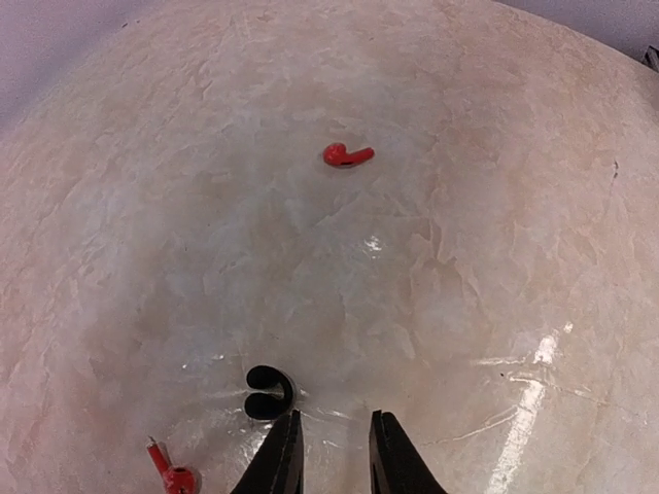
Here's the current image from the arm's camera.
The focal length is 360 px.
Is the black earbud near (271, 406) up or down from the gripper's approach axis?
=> down
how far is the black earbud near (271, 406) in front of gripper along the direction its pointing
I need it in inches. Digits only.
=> 1.9
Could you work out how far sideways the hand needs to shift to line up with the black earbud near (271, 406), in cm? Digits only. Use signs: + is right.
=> -2.9
